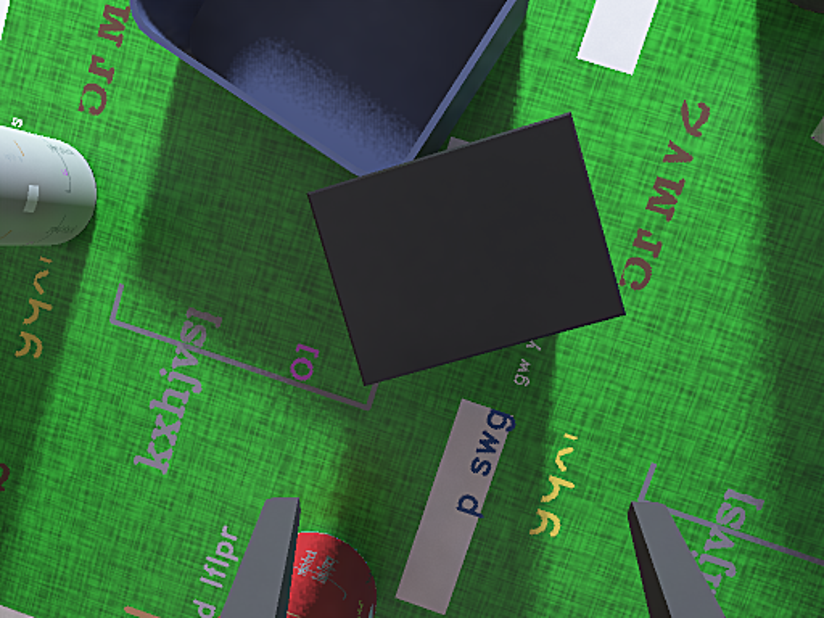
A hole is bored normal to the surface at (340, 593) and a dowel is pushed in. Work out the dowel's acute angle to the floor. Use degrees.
0°
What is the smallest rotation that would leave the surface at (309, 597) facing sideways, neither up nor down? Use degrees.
0°
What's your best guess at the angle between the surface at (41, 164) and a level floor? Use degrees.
90°
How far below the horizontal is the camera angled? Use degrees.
83°
